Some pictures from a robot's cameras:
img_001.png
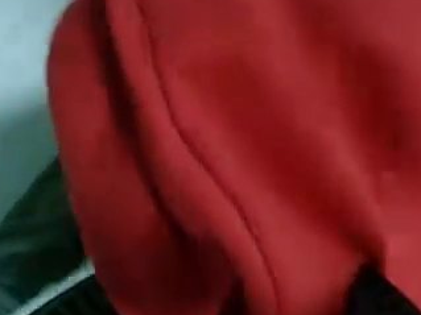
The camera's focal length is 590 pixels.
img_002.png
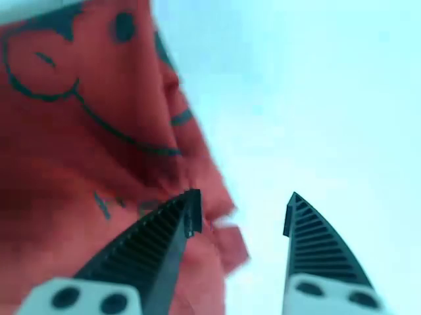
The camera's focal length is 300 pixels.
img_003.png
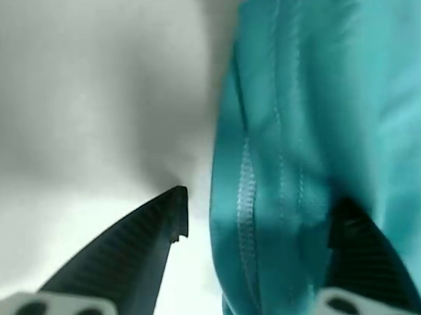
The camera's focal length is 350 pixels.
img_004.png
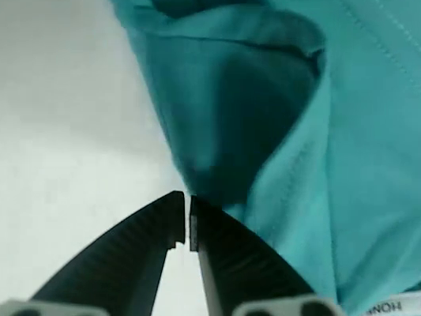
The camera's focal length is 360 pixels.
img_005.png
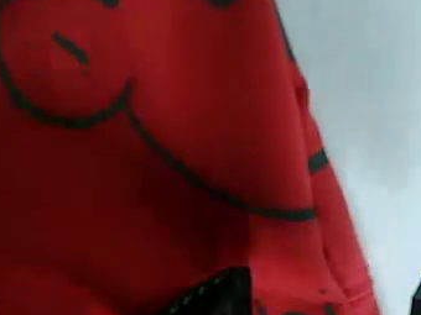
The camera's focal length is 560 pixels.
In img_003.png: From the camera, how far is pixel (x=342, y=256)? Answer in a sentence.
The camera is separated from pixel (x=342, y=256) by 9.4 centimetres.

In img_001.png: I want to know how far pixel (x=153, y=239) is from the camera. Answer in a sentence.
Pixel (x=153, y=239) is at a depth of 11.6 centimetres.

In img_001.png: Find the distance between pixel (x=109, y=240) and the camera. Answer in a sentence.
The camera is separated from pixel (x=109, y=240) by 11.5 centimetres.

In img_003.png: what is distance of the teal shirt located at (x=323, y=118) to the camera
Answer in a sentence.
The teal shirt located at (x=323, y=118) appears at a camera distance of 11.5 centimetres.

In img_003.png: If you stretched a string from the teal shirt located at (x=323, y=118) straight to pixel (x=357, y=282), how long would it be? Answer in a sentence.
The segment joining the teal shirt located at (x=323, y=118) and pixel (x=357, y=282) has a length of 5.3 centimetres.

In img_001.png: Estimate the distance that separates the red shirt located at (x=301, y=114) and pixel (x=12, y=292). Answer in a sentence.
Measured in 3D, the distance from the red shirt located at (x=301, y=114) to pixel (x=12, y=292) is 8.8 centimetres.

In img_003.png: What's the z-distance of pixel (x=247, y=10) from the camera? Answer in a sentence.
The scene depth at pixel (x=247, y=10) is 10.3 centimetres.

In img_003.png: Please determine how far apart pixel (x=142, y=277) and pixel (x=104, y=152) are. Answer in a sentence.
The segment joining pixel (x=142, y=277) and pixel (x=104, y=152) has a length of 4.8 centimetres.

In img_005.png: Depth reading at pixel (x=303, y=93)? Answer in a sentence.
The distance between the lens and pixel (x=303, y=93) is 14.0 centimetres.

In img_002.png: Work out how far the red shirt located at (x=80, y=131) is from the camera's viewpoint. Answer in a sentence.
The red shirt located at (x=80, y=131) lies at roughly 14.1 centimetres from the camera.

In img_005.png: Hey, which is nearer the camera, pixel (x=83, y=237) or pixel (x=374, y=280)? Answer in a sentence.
For pixel (x=83, y=237) versus pixel (x=374, y=280), closer to the camera is pixel (x=83, y=237).

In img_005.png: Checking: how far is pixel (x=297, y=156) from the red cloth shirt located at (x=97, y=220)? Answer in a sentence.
The red cloth shirt located at (x=97, y=220) lies at a distance from pixel (x=297, y=156) of about 4.9 centimetres.

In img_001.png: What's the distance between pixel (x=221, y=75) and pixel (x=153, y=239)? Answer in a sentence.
A string stretched from pixel (x=221, y=75) to pixel (x=153, y=239) would measure 3.4 centimetres.

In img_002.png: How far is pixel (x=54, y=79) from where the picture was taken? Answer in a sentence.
The z-distance from the camera to pixel (x=54, y=79) is 13.4 centimetres.

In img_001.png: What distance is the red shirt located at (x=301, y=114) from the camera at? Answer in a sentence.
From where the picture was taken, the red shirt located at (x=301, y=114) is about 11.8 centimetres away.

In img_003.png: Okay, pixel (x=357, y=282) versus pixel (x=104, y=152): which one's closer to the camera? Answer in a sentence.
Checking pixel (x=357, y=282) against pixel (x=104, y=152), the one with less depth is pixel (x=357, y=282).

